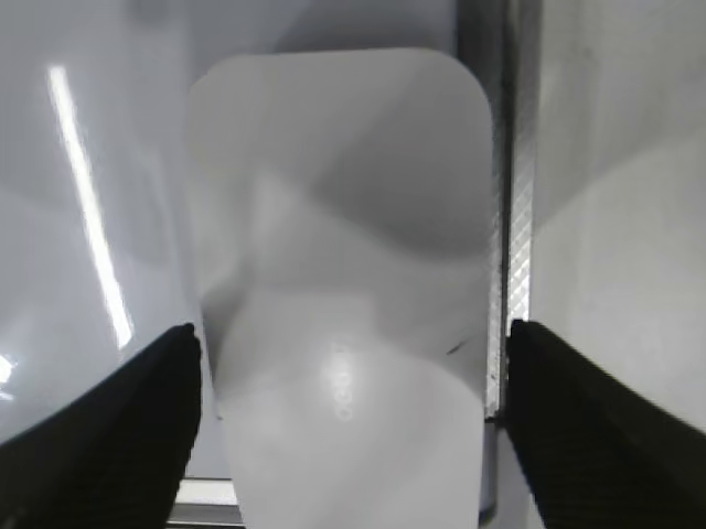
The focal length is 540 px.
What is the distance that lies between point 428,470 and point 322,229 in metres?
0.06

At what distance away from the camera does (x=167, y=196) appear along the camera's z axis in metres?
0.14

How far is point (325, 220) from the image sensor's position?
107 mm

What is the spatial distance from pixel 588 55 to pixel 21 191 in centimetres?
14.5

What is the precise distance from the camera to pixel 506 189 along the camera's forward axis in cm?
13.0

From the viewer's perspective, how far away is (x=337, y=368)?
116 millimetres

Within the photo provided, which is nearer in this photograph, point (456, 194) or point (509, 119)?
point (456, 194)

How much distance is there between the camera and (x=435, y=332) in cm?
11.1

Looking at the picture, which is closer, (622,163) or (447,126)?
(447,126)

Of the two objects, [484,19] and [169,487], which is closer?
[169,487]

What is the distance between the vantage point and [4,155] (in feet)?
0.46

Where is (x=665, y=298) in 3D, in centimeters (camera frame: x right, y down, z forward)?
(8.2, 1.4, 14.5)

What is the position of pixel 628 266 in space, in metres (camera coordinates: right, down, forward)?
(0.071, 0.006, 0.142)

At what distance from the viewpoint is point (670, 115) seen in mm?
127

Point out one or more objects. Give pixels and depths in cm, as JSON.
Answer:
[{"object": "eraser", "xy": [343, 220], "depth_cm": 10.6}]

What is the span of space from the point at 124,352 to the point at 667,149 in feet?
0.51

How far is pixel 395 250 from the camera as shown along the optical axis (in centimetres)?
10.7

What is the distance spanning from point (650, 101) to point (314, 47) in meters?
0.08
